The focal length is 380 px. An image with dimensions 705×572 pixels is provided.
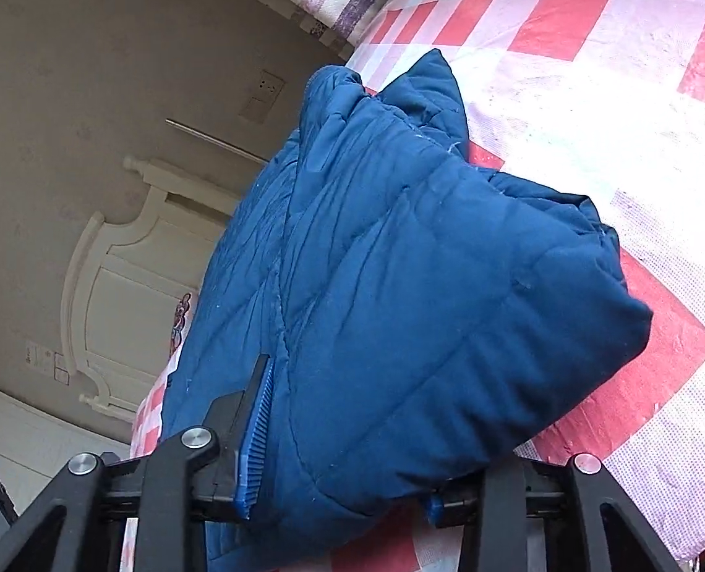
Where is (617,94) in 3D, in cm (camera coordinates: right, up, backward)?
(9.5, 6.6, -9.8)

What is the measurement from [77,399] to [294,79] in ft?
7.085

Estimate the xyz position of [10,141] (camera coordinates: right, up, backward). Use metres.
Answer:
(-1.339, 0.563, -0.967)

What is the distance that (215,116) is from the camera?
112.6 centimetres

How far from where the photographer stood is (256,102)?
1.126 meters

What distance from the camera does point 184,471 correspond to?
6.5 cm

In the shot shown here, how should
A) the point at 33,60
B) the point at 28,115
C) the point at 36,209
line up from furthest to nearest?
the point at 36,209, the point at 28,115, the point at 33,60

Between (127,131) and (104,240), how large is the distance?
44.1 centimetres

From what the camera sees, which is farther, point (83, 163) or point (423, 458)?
point (83, 163)

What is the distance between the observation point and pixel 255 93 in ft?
3.633

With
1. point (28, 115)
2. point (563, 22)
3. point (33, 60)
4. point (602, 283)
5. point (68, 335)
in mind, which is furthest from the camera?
point (68, 335)

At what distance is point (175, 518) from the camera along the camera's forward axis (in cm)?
5.3

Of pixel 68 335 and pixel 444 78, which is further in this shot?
pixel 68 335

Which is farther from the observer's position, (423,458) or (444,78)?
(444,78)

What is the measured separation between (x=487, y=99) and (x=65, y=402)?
2.632 meters

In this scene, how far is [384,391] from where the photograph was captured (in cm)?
7.6

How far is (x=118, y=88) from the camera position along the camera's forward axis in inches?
38.82

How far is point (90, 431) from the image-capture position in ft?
6.583

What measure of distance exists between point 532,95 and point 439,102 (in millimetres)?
52

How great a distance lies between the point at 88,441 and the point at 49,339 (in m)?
0.872

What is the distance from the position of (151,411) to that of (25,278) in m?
1.296

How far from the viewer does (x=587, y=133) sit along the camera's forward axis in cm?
10.9

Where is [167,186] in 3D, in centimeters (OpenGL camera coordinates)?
(-63.7, 34.2, -118.1)
